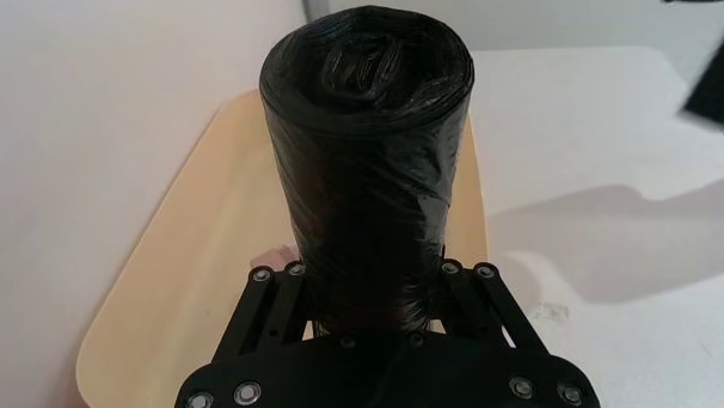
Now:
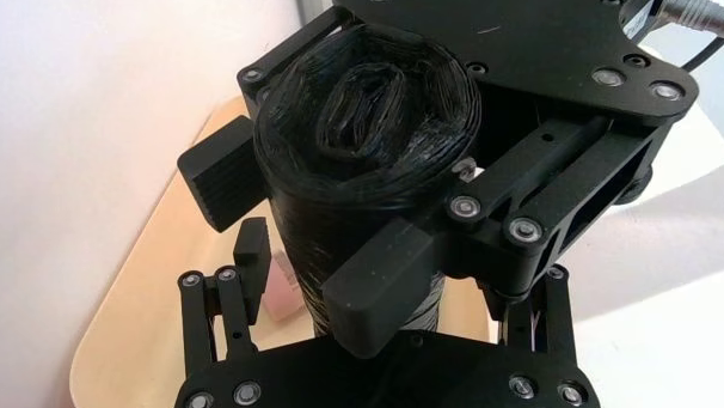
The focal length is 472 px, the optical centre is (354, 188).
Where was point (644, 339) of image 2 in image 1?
[645, 339]
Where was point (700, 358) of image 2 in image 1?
[700, 358]
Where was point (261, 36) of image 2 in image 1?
[265, 37]
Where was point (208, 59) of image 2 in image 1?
[214, 58]
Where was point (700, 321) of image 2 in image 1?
[701, 321]
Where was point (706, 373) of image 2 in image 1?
[706, 373]
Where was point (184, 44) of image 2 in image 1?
[190, 43]
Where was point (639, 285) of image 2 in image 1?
[640, 286]
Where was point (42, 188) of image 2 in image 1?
[50, 182]
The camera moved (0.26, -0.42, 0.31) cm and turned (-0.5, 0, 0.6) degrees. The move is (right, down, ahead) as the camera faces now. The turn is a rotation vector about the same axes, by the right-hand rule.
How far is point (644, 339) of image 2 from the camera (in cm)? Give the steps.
Match in image 1: (645, 339)
Lens distortion: small
Corrected for the turn = (645, 339) rotated by (0.5, 0, -0.6) degrees = (646, 331)
Parallax in y = 331 - 339 = -8 px, too small to triangulate
Depth by eye ≈ 32.5 cm
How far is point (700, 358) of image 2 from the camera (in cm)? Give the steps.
Match in image 1: (700, 358)
Lens distortion: small
Corrected for the turn = (700, 358) rotated by (0.5, 0, -0.6) degrees = (701, 350)
Parallax in y = 350 - 358 = -8 px, too small to triangulate
Depth by eye ≈ 31.2 cm
